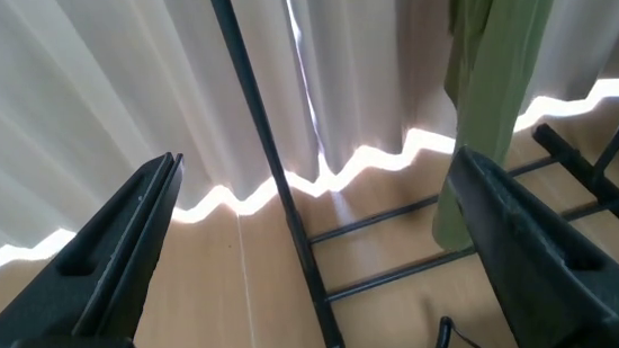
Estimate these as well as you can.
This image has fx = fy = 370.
Does the point at (212,302) appear closer to the camera than the point at (53,6) in this picture? Yes or no?
=> no
I want to know how far the point at (147,24) is from the camera. Measure in centimeters.
=> Estimated at 59.6 centimetres.
How much more distant than the point at (170,53) is the point at (47,152)? Measure in centimeters.
=> Close to 9.9 centimetres.
